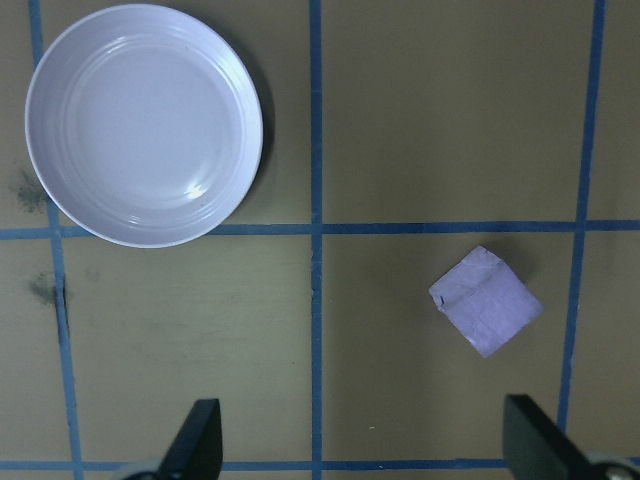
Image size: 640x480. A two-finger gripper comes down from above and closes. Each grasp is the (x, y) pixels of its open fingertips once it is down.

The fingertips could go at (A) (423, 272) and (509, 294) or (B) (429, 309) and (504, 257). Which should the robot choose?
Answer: B

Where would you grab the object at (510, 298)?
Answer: [[443, 330], [518, 265]]

